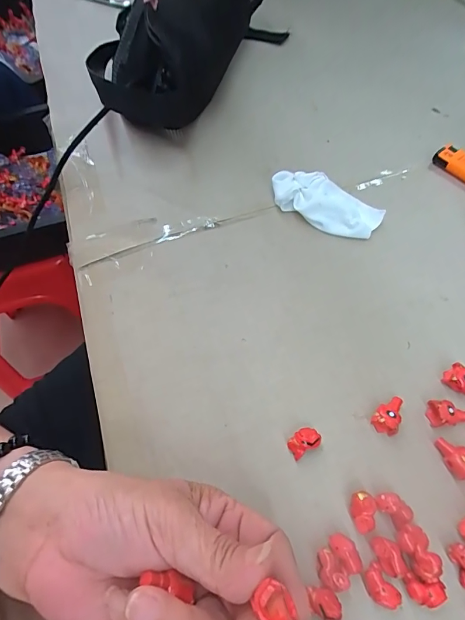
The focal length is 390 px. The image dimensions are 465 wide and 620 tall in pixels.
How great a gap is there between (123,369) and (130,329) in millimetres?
32

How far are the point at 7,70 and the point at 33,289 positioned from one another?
1.279 feet

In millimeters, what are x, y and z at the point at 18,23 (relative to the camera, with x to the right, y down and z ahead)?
(-504, -675, 910)

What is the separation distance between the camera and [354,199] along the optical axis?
0.34 meters

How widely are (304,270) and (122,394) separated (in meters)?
0.17

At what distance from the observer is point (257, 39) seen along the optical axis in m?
0.50

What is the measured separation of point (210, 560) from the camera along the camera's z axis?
166mm

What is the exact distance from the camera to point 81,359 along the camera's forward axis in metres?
0.45

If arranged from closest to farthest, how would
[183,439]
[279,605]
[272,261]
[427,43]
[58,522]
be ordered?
[279,605], [58,522], [183,439], [272,261], [427,43]

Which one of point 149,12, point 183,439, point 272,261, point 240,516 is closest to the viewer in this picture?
point 240,516

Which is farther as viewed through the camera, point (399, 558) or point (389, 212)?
point (389, 212)

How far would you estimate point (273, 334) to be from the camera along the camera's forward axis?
0.943 feet

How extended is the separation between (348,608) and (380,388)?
0.418 ft

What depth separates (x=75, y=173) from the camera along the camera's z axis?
0.38 metres

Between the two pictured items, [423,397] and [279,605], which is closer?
[279,605]

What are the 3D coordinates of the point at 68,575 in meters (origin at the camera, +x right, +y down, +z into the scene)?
(-0.073, 0.118, 0.172)

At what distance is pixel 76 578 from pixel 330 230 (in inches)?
11.33

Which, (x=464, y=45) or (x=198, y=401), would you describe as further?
(x=464, y=45)

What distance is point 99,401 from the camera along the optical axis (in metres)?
0.28

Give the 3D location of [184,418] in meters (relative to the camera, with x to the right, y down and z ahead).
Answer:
(-0.033, 0.074, 0.264)

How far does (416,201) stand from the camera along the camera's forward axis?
1.145 ft

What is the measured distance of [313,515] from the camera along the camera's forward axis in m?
0.23

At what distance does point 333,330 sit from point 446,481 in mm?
119
